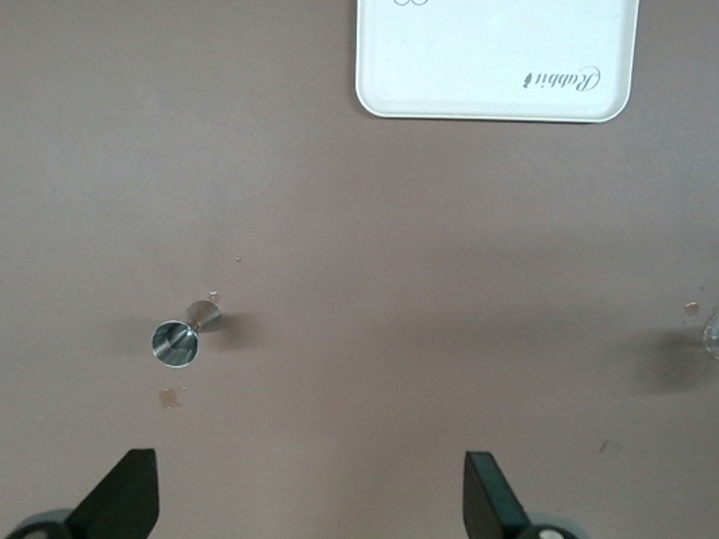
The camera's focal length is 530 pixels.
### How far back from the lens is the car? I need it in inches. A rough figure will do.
car not found

### From where the camera stands, is point [142, 501] or point [360, 414] closer?
point [142, 501]

### what is distance of the jigger to the camera
I need it in inches. A rough figure will do.
21 inches

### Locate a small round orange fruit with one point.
not in the image

### How long would a straight line from point [541, 470] to point [223, 401] be? I need it in inches. A rough figure will do.
16 inches

